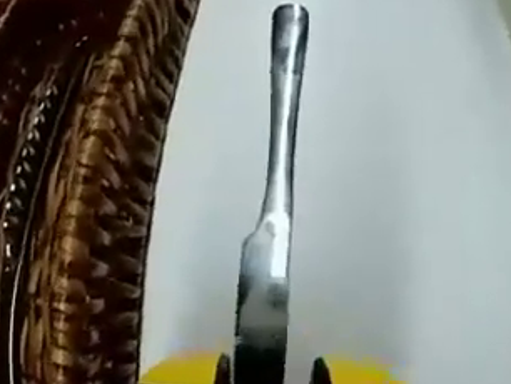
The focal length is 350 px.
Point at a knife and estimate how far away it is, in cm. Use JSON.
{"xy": [261, 341], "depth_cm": 11.4}
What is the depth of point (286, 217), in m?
0.138
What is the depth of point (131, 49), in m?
0.108
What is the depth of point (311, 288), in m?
0.129
